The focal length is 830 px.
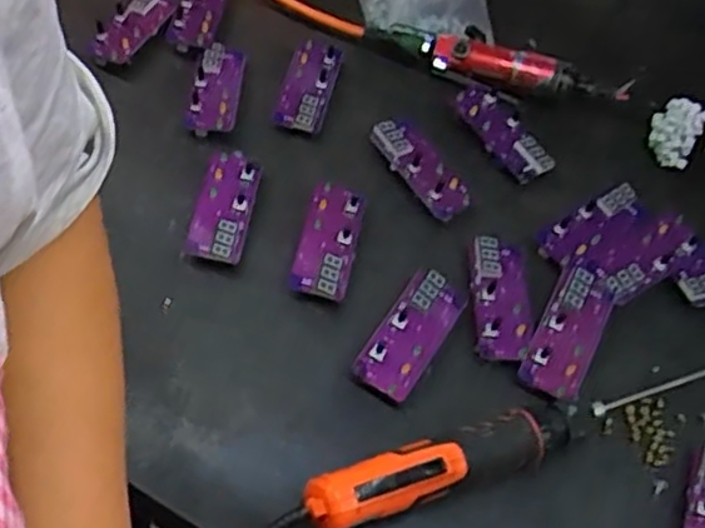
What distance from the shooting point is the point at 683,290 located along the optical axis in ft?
2.34

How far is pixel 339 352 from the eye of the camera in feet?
2.21

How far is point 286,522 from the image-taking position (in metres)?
0.58

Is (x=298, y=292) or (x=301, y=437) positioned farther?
(x=298, y=292)

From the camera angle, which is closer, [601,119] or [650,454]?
[650,454]

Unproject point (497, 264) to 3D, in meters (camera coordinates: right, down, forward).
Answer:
(0.122, 0.000, 0.713)

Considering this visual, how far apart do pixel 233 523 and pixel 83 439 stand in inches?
10.53

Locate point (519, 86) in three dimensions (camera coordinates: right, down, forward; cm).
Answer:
(16.1, -17.2, 82.0)

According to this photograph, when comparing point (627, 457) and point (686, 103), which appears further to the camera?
point (686, 103)

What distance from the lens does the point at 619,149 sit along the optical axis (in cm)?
81.5

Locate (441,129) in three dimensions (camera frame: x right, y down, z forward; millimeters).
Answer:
(88, -133, 831)

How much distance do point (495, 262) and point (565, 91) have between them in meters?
0.21

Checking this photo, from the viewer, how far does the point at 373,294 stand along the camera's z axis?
2.298 ft

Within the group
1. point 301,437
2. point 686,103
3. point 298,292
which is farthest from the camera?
point 686,103

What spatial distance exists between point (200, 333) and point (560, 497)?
0.30 m

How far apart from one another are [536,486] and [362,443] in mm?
128

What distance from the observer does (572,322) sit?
67.8 cm

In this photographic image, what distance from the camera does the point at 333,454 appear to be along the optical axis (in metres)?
0.62

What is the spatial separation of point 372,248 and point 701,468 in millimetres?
309

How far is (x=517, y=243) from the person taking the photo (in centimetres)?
73.8

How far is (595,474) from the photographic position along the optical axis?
62.9 cm

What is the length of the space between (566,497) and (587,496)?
1.7 centimetres

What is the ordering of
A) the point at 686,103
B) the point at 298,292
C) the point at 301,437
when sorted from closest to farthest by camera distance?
the point at 301,437
the point at 298,292
the point at 686,103
